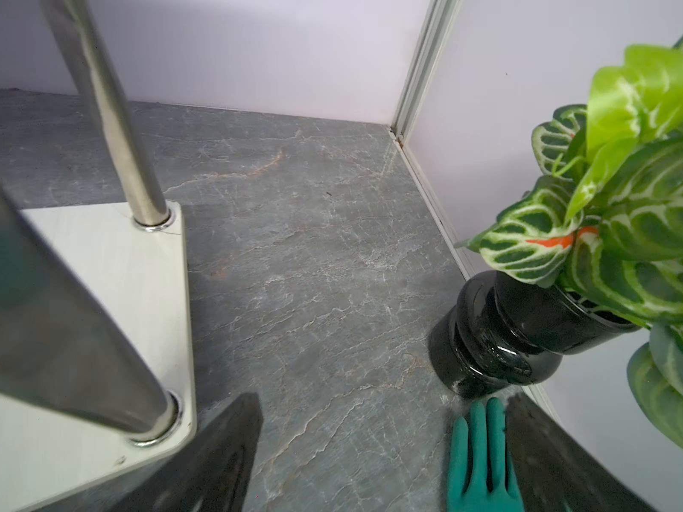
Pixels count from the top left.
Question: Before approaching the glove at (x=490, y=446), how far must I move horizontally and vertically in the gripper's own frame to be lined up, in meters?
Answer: You'd move 0.106 m right and 0.199 m down.

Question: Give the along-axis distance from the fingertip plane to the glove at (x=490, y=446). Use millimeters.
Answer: Something like 109 mm.

